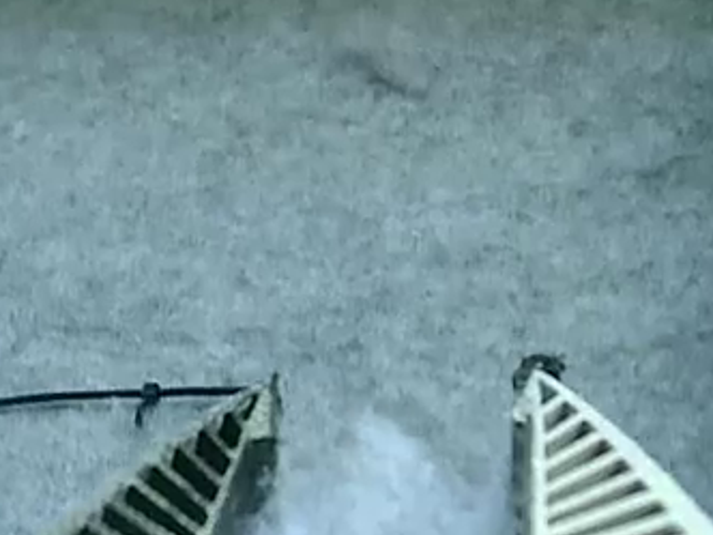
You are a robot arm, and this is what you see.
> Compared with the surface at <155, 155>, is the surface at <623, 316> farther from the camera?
No
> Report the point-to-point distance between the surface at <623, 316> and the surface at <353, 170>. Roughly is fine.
Approximately 9 cm
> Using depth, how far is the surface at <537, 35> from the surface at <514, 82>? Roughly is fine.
Approximately 2 cm
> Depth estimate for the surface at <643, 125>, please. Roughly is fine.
Approximately 30 cm
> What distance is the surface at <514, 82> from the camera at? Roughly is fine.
Approximately 31 cm
